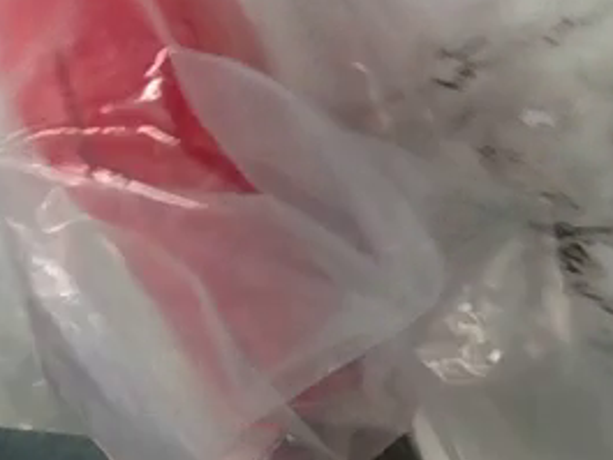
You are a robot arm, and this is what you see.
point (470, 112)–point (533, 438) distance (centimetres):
5.0
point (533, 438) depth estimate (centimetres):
14.0
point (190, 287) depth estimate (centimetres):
13.2
